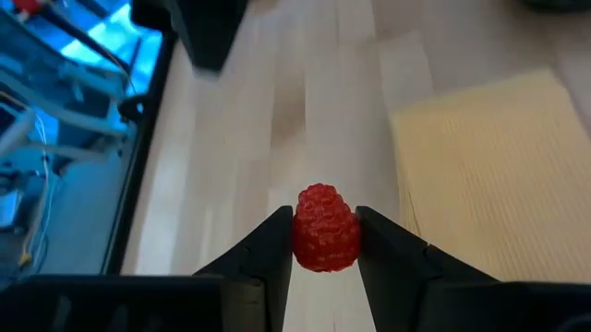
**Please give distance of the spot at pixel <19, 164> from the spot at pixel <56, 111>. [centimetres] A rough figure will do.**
217 centimetres

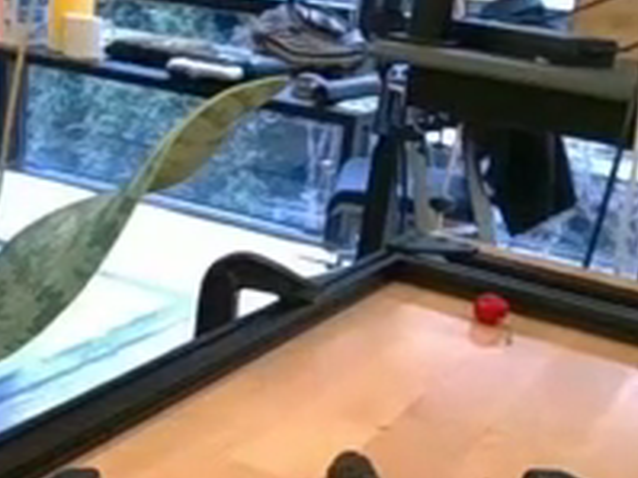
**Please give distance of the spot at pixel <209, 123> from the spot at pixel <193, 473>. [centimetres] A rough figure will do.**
31 centimetres

